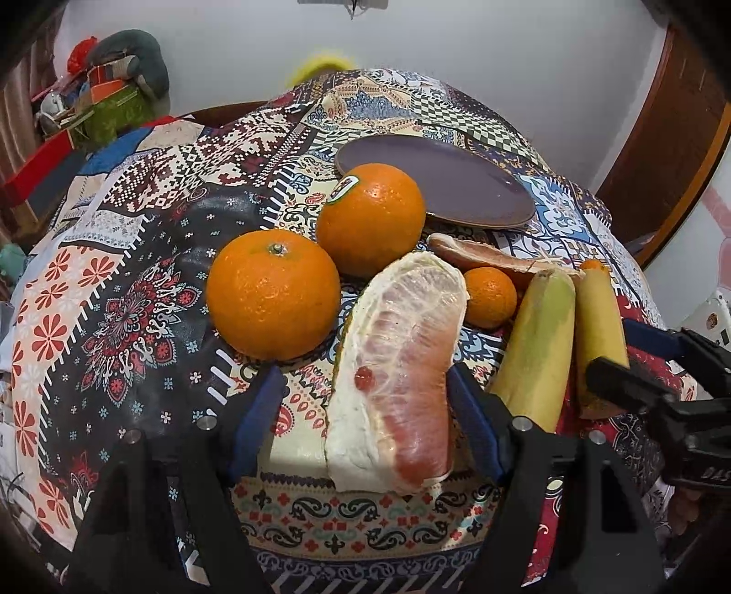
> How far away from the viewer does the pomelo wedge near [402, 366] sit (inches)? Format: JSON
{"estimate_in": 4.3}
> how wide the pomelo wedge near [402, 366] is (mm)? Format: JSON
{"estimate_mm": 45}
